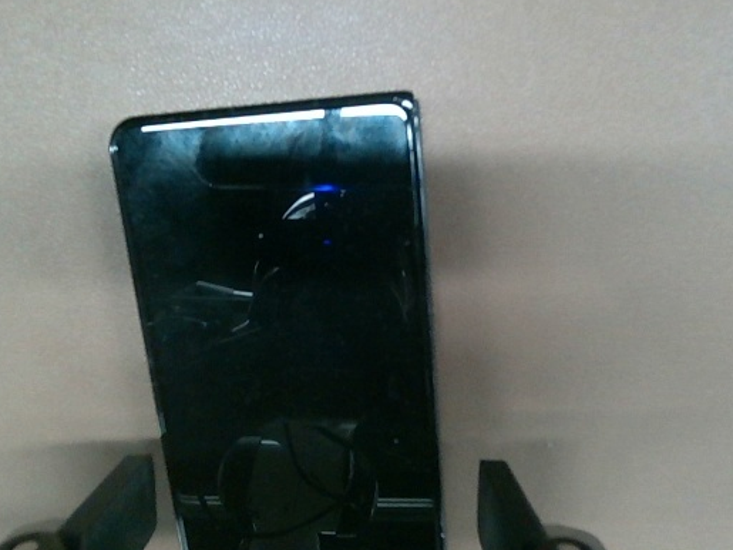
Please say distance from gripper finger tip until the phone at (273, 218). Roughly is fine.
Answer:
around 8 centimeters
